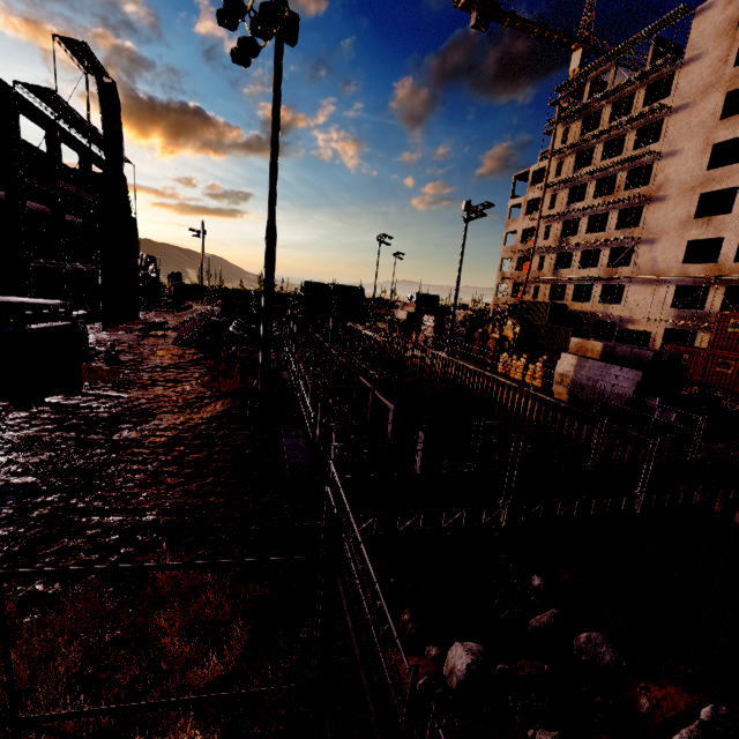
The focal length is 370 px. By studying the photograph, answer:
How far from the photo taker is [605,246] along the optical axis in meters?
41.9

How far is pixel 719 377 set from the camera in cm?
2444

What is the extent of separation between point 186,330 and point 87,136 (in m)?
13.3

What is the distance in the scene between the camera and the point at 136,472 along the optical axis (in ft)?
25.5

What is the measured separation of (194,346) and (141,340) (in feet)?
9.35

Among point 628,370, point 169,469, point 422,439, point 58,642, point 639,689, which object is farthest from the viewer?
point 422,439

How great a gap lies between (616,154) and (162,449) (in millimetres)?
59737

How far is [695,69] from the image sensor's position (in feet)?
111

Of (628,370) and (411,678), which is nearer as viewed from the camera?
(411,678)

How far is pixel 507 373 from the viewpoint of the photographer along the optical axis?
22406 millimetres

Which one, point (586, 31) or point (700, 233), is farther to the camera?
point (586, 31)

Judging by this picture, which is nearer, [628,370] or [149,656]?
[149,656]

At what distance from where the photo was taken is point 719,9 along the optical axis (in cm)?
3209

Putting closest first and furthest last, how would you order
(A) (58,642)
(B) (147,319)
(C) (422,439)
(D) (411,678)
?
(D) (411,678) → (A) (58,642) → (C) (422,439) → (B) (147,319)

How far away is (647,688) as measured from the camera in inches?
417

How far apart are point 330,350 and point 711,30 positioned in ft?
156

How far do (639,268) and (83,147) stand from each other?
4790 centimetres

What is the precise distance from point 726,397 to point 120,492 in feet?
101

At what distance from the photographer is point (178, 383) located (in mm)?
14602

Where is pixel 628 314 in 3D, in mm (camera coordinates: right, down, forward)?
(27361, -5789, 39000)

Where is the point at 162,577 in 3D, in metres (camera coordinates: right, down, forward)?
(-2.66, 2.68, 4.75)

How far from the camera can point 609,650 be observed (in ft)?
37.0

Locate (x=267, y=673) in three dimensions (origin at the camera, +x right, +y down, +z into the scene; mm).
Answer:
(-1127, 3355, 4074)
